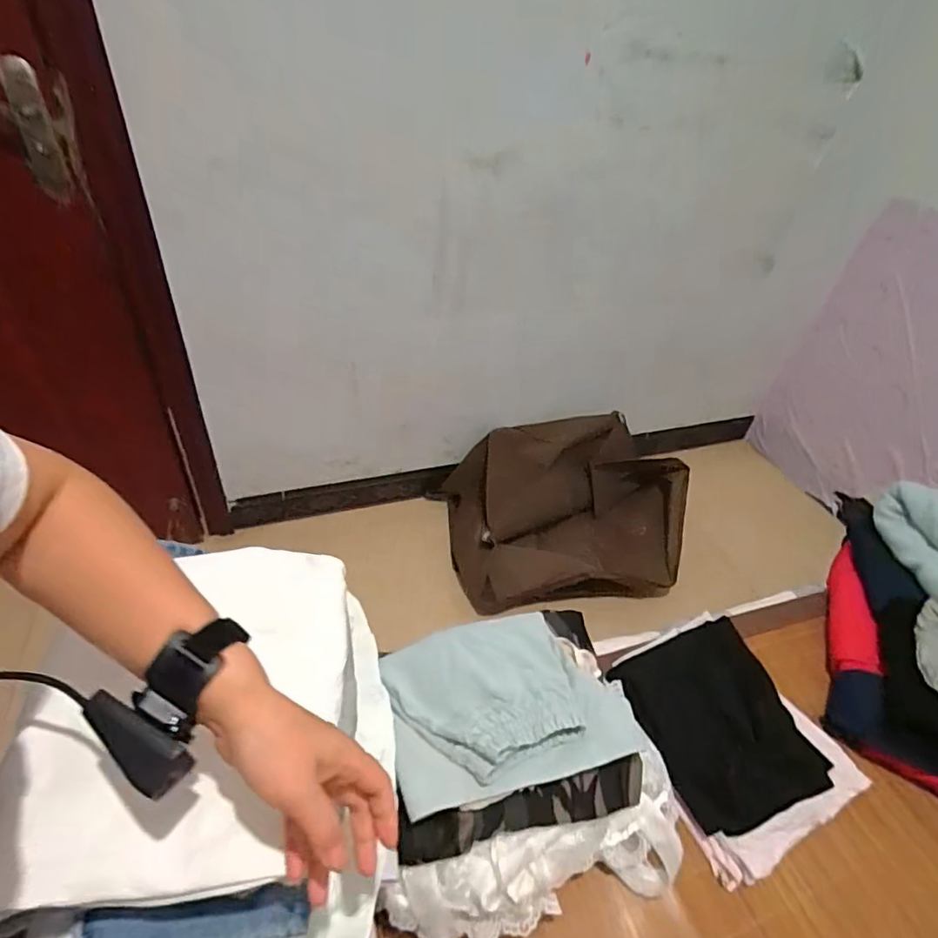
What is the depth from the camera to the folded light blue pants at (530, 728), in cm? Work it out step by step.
Edge pixels: (396, 781), (629, 703)
Real span across the view ≈ 28.9 cm
Span in the image = sqrt((629 - 396)^2 + (781 - 703)^2) = 246 px
Focal length ≈ 550 px
Distance from the camera = focal length * real span / span in the image = 550 * 28.9 / 246 = 64.6 cm
